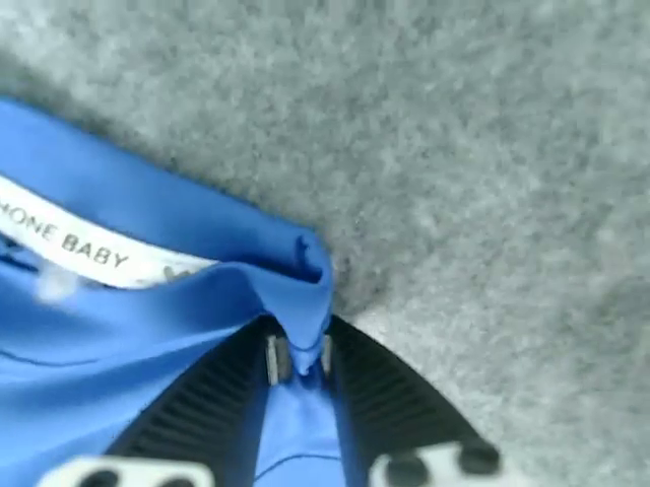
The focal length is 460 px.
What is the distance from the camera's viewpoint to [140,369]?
12.8 cm

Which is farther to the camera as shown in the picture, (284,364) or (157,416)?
(284,364)

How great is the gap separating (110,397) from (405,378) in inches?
3.24

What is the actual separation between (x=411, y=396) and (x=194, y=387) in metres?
0.045

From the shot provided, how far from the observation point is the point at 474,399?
0.157 m

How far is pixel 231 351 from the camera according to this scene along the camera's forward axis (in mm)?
111

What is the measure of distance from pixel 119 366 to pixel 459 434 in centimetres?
9.1

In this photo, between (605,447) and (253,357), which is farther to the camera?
(605,447)

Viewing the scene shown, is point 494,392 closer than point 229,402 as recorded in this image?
No

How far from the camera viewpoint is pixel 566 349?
0.475 feet

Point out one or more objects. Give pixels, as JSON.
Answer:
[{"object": "table", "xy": [488, 151]}, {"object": "blue shirt", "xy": [122, 335]}]

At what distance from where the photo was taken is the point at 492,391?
155mm

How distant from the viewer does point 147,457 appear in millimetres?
80

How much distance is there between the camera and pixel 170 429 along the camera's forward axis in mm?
86

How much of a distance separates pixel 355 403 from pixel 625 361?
108 millimetres

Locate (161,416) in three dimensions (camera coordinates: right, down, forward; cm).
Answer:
(-2.9, 3.4, 8.9)

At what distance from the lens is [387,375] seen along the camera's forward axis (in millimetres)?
101

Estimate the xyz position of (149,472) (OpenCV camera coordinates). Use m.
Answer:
(-0.025, 0.036, 0.071)
